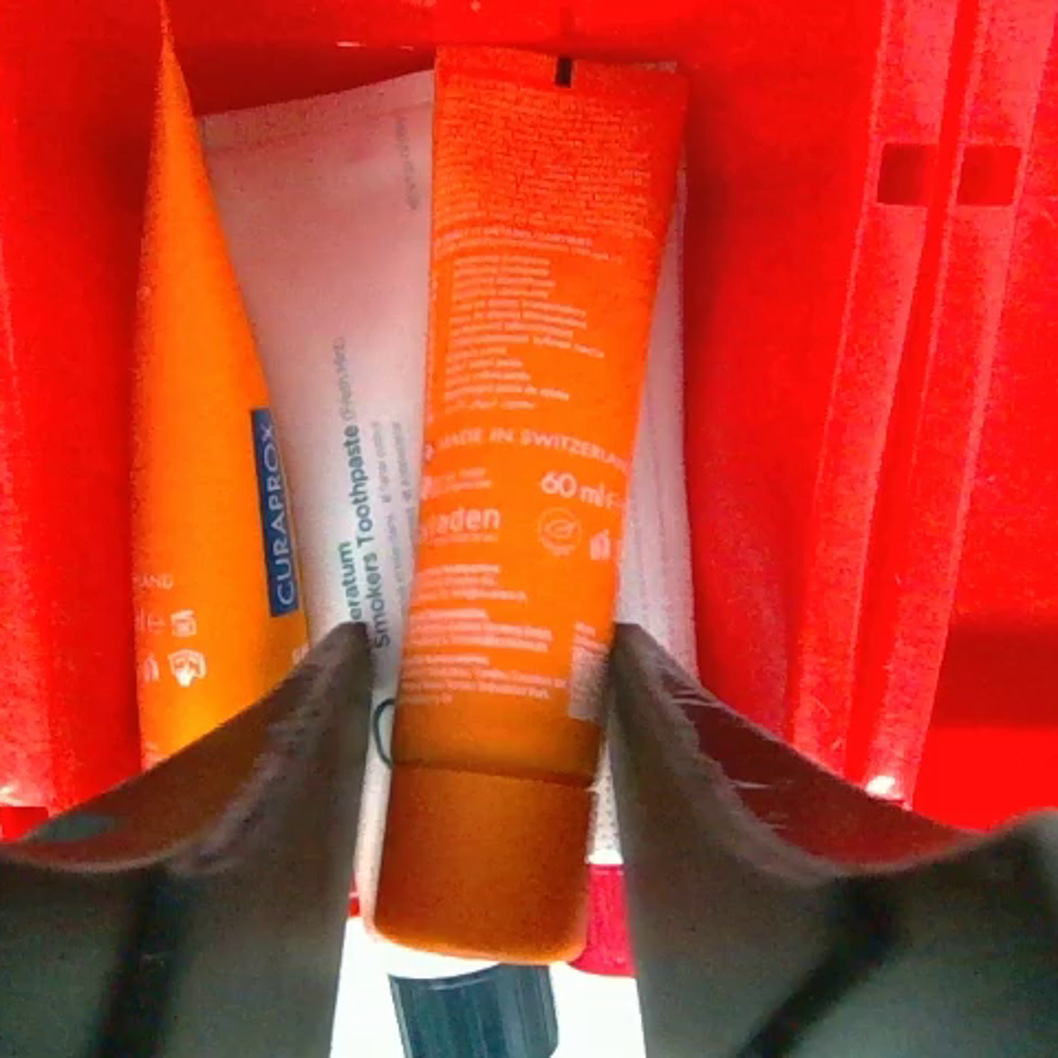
A gripper closing on the orange tube at column 554, row 126 needs an opening of about 0.029 m.
The orange tube at column 554, row 126 appears at a camera distance of 0.152 m.
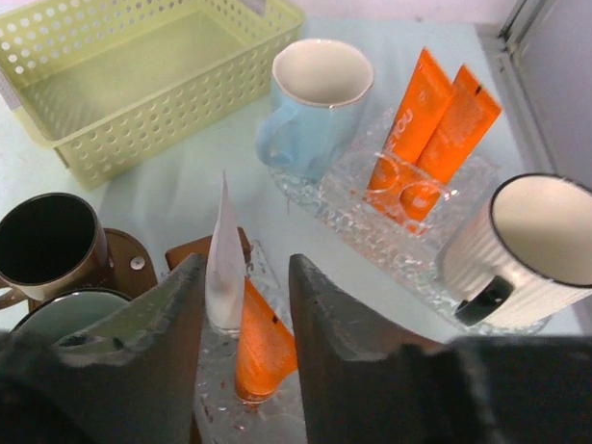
The brown mug at column 49, row 250 appears at a camera distance of 0.295 m.
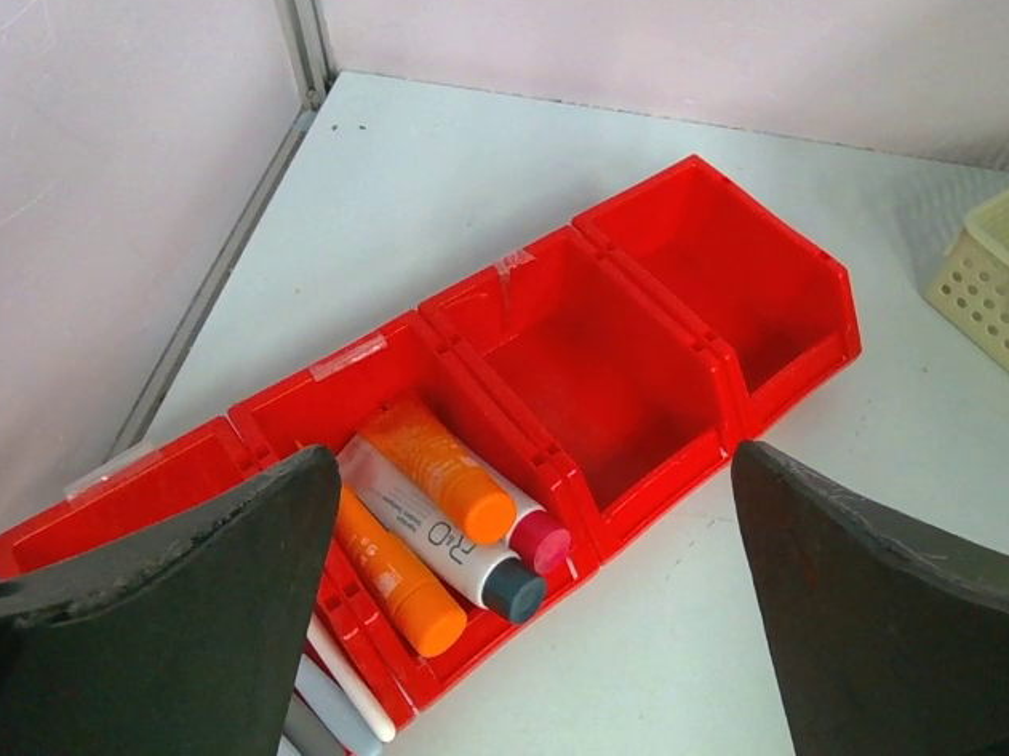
The orange tube at column 406, row 432 appears at a camera distance of 0.398 m.
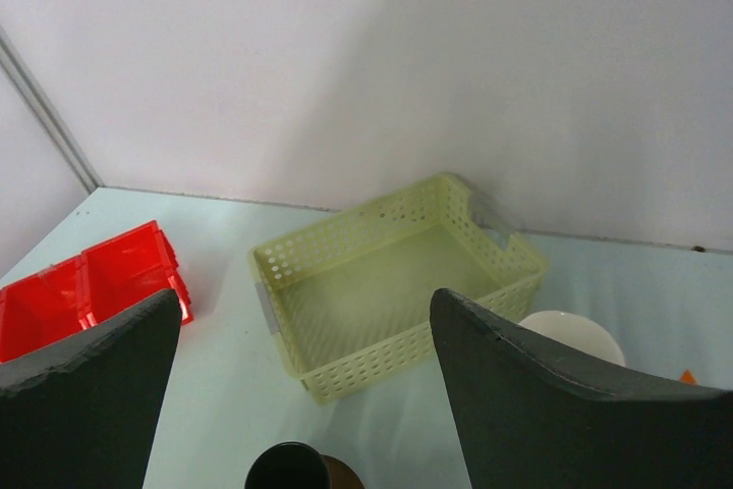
The pale yellow basket appears at a camera distance of 0.608 m.
